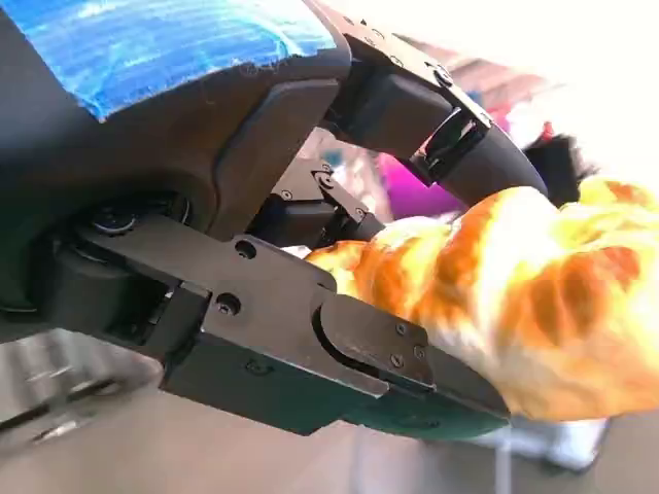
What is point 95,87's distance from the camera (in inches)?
1.98

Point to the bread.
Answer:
(535, 298)

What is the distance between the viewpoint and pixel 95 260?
59 millimetres
